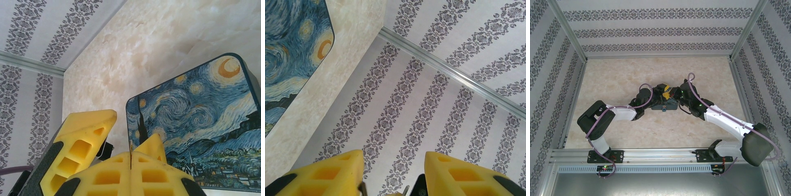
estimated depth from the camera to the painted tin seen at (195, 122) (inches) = 6.9
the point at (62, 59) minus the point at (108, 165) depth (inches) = 26.5
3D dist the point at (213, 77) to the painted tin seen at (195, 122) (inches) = 2.0
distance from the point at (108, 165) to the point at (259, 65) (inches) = 9.0
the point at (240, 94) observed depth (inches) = 5.8
